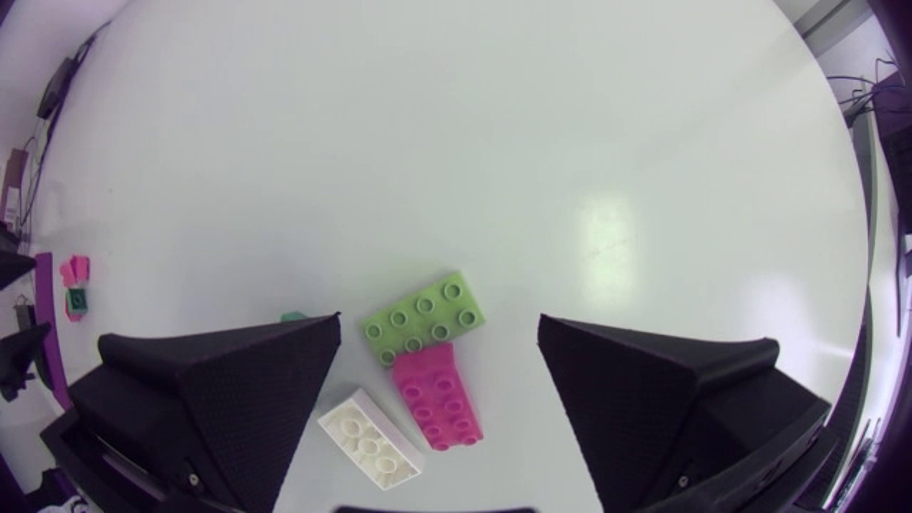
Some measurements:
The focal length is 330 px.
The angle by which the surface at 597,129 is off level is 0 degrees.
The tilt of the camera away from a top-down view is 3 degrees.
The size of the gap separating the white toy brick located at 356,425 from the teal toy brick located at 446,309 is 0.022 m.
